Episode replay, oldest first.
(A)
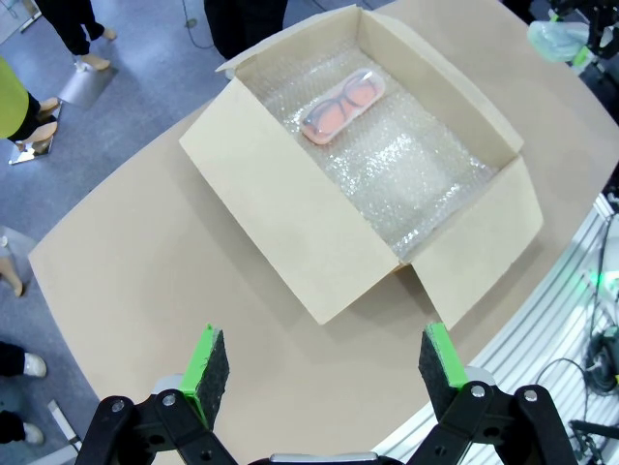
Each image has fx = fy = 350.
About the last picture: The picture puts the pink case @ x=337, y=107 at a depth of 20.6 inches.
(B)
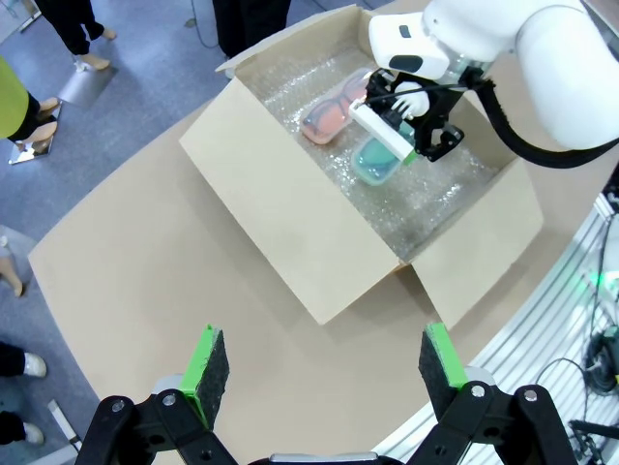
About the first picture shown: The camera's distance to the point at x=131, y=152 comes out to 59.9 inches.
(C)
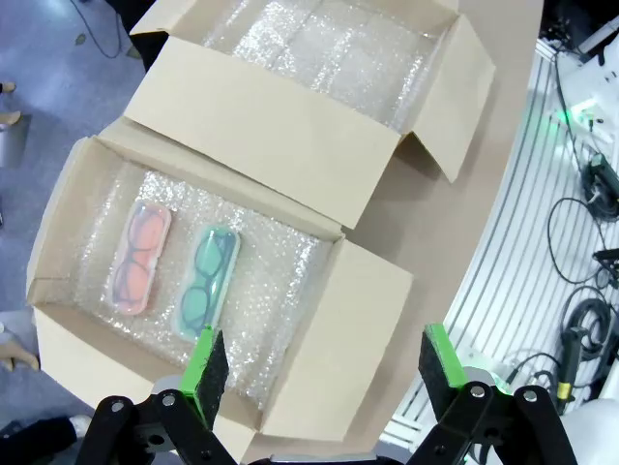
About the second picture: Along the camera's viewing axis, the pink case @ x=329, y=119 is 20.5 inches out.
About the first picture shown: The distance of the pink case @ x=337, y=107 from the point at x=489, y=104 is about 10.1 inches.
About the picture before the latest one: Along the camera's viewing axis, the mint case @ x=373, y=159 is 18.6 inches out.
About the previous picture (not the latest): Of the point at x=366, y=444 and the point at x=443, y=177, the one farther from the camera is the point at x=443, y=177.
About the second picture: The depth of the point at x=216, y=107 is 18.5 inches.
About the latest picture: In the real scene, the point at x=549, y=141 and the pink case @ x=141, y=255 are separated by 34.7 inches, point to point.
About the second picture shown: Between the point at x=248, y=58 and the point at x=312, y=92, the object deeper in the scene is the point at x=312, y=92.
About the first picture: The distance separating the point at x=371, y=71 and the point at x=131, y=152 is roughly 54.8 inches.
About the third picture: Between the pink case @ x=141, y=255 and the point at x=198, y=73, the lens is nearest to the point at x=198, y=73.
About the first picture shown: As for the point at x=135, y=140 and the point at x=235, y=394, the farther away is the point at x=135, y=140.
